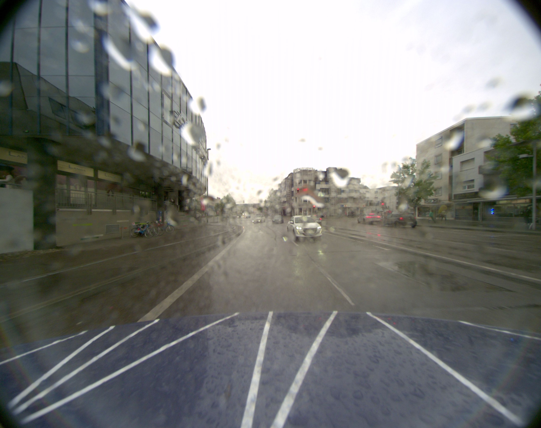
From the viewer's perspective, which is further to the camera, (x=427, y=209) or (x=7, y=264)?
(x=427, y=209)

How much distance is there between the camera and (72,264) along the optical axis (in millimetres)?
6769

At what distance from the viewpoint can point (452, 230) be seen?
15.3 meters

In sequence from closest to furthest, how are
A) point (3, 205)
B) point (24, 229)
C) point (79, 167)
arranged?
point (3, 205), point (24, 229), point (79, 167)

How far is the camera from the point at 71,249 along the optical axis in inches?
371

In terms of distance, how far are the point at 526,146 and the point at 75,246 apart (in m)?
28.4

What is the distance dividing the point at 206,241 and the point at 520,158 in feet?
75.9

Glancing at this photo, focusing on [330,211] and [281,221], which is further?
[330,211]

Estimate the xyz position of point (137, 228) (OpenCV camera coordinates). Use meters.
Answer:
(-9.04, 0.83, 12.77)

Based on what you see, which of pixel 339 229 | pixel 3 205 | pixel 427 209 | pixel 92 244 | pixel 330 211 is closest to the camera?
pixel 3 205

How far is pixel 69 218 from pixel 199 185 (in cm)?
1295

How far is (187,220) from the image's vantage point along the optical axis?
2419 cm

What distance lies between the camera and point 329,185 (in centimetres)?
7113

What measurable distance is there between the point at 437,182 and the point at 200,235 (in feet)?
127

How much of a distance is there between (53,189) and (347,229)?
2214 cm

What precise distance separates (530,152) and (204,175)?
92.0 feet

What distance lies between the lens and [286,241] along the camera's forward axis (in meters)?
12.0

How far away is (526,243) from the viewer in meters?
9.57

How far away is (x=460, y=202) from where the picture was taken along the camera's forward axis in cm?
2603

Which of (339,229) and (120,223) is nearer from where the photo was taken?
(120,223)

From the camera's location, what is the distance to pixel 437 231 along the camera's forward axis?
15.5 m

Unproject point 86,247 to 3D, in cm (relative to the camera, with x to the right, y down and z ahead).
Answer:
(-954, 162, 979)

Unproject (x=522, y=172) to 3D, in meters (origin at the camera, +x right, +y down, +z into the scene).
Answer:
(19.51, -3.39, 14.75)
